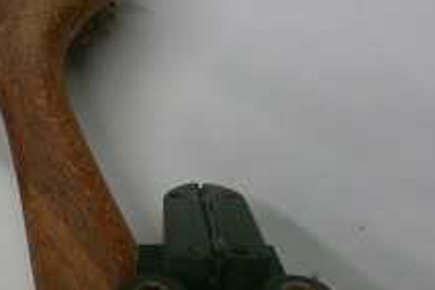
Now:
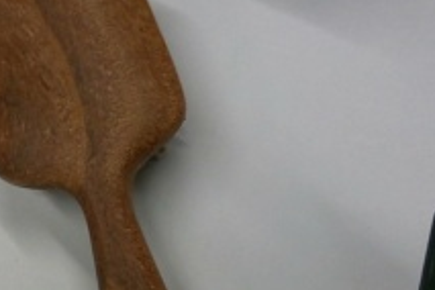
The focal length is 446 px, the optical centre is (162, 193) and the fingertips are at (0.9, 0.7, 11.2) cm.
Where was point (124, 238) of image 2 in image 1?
[49, 131]
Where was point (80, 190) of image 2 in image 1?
out of view
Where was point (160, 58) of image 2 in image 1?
out of view
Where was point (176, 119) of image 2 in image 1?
out of view
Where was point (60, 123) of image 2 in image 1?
out of view
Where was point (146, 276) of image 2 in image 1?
[78, 180]
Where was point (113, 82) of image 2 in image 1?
out of view
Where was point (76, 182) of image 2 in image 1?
out of view
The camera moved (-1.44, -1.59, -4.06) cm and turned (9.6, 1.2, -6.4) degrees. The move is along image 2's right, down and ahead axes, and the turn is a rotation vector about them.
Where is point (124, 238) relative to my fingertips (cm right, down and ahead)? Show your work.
Same point in image 1: (49, 131)
Lens distortion: small
Corrected for the turn = (49, 131) rotated by (-9.6, -1.2, 6.4) degrees = (44, 193)
Shift in x = 44 - 124 = -80 px
Pixels from centre = 44 - 162 = -118 px
Depth = (focal length * move right - pixels from centre * move ahead) / shift = (446 * (-1.44) - (-118) * (-4.06)) / (-80) = (-642.24 - 479.08) / (-80) = -1121.32 / (-80) = 14.0 cm
Right of the camera = (x - centre x) * depth / focal length = (124 - 162) * 14.0 / 446 = -1.2 cm
Down from the camera = (y - centre y) * depth / focal length = (238 - 193) * 14.0 / 446 = 1.4 cm
From the fingertips = (right, down, depth) - fingertips = (-1.2, 1.4, 14.0) - (0.9, 0.7, 11.2) = (-2.1, 0.7, 2.8) cm
Between the fingers? no
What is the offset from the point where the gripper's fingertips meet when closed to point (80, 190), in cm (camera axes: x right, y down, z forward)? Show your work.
Same point in image 1: out of view, so can't triangulate
Depth ≈ 15.7 cm
Right of the camera = (x - centre x) * depth / focal length = (80 - 162) * 15.7 / 446 = -2.9 cm
Down from the camera = (y - centre y) * depth / focal length = (190 - 193) * 15.7 / 446 = -0.1 cm
From the fingertips = (right, down, depth) - fingertips = (-2.9, -0.1, 15.7) - (0.9, 0.7, 11.2) = (-3.8, -0.8, 4.5) cm
Between the fingers? no
